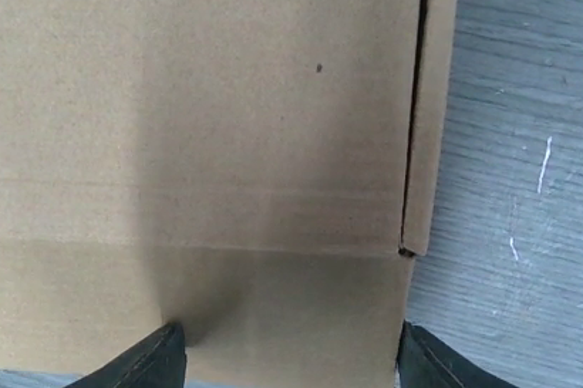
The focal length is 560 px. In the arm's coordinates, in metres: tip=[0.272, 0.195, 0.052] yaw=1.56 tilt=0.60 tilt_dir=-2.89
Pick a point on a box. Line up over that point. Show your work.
Box: pixel (124, 128)
Going straight down, the gripper lands at: (287, 333)
Offset right in the image ≈ -0.040 m
Offset up in the image ≈ 0.053 m
Image right, in the arm's axes = (cos(yaw), sin(yaw)) = (cos(1.56), sin(1.56)) = (0.011, 1.000)
Image up, in the arm's axes = (-sin(yaw), cos(yaw)) = (-1.000, 0.011)
Move = offset right × image right + offset up × image up = -0.040 × (0.011, 1.000) + 0.053 × (-1.000, 0.011) = (-0.053, -0.039) m
Target = tip + move = (0.272, 0.195) + (-0.053, -0.039) = (0.219, 0.156) m
Length of the move = √((-0.053)² + (-0.039)²) = 0.066 m
Already lined up (within 0.02 m)? 0.066 ≥ 0.02, so no
